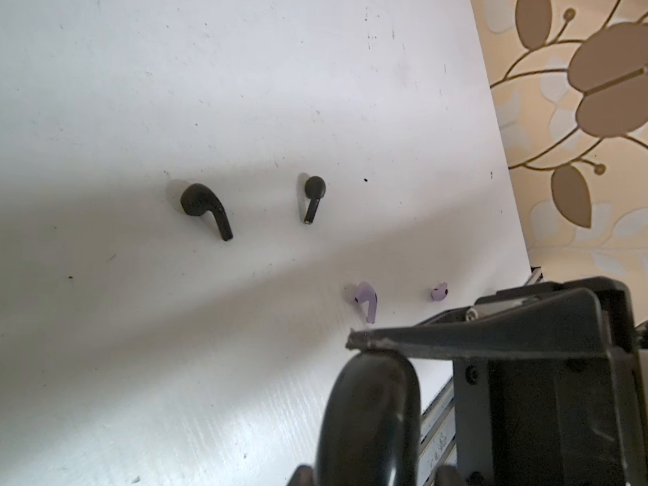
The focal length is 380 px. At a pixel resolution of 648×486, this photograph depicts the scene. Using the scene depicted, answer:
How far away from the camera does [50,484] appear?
0.507 feet

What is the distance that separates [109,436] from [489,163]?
0.54m

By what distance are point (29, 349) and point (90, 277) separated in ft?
0.11

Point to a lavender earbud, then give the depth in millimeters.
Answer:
[368,296], 286 millimeters

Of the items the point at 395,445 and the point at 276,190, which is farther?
the point at 276,190

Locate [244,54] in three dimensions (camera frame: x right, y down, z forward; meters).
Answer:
(-0.048, -0.112, 0.261)

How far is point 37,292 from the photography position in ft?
0.54

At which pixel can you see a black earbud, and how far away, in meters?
(204, 209), 0.213 meters

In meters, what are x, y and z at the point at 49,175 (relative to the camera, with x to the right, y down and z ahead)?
(-0.111, -0.025, 0.177)

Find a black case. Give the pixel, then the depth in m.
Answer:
(366, 432), 0.076 m

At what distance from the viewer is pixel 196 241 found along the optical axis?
0.21 m

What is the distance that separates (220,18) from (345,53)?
122 millimetres

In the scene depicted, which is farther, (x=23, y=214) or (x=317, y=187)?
(x=317, y=187)

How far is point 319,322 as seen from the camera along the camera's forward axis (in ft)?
0.85

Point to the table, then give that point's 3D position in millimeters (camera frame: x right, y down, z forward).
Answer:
(14, 345), at (-114, 37, 157)

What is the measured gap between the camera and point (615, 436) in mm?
99

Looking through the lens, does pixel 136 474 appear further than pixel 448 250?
No

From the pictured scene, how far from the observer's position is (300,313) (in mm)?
250

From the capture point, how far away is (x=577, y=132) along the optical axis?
59.0 cm

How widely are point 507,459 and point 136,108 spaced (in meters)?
0.23

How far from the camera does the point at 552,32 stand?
0.59 meters
